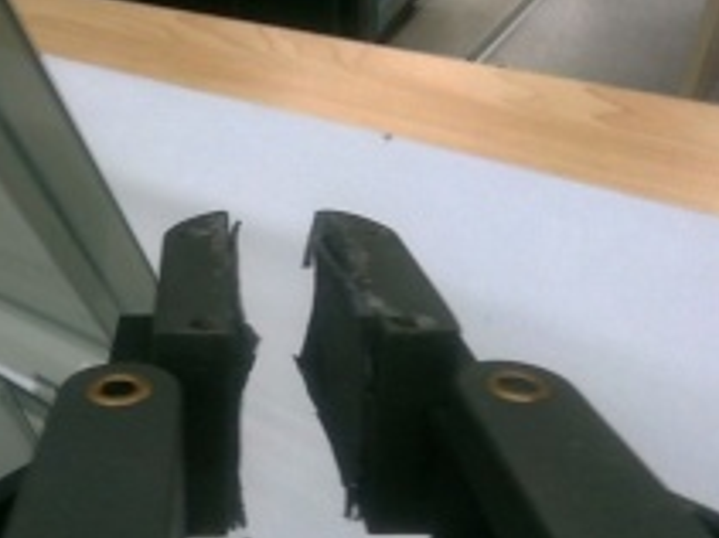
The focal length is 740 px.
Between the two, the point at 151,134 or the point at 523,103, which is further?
the point at 523,103

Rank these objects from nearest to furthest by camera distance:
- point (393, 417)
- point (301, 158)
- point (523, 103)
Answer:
point (393, 417)
point (301, 158)
point (523, 103)

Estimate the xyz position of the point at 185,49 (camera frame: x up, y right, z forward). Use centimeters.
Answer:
(12.3, -9.7, 40.6)

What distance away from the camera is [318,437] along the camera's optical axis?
0.638 ft

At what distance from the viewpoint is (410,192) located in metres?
0.269

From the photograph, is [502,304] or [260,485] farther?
[502,304]

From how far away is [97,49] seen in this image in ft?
1.357

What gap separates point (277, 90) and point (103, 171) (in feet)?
0.374

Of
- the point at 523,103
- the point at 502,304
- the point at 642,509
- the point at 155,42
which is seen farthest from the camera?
the point at 155,42

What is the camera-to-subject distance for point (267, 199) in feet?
0.880

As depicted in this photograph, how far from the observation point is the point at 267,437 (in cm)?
19.4

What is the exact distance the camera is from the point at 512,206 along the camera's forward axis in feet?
0.859

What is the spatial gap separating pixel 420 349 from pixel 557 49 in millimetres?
1896

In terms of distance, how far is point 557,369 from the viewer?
8.28 inches

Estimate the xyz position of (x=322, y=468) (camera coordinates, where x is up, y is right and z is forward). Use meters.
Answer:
(-0.050, -0.010, 0.188)

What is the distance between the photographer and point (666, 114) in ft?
1.107

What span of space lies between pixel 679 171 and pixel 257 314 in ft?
0.583

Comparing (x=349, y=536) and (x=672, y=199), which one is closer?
(x=349, y=536)

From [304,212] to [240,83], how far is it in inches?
5.62

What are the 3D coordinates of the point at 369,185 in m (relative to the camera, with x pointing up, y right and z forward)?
(0.030, 0.002, 0.273)

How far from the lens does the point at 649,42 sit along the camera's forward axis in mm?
1844

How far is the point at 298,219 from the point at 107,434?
7.88 inches

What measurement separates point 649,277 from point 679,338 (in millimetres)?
24
